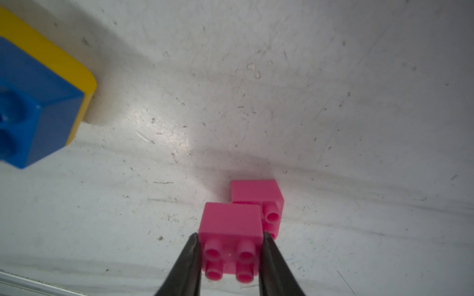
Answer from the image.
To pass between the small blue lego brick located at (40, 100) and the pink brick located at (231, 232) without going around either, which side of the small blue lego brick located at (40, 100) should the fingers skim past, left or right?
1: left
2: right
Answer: 2
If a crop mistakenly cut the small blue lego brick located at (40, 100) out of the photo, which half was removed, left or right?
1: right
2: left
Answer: 2
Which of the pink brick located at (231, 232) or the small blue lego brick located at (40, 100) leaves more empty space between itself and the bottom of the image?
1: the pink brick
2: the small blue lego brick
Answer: 2
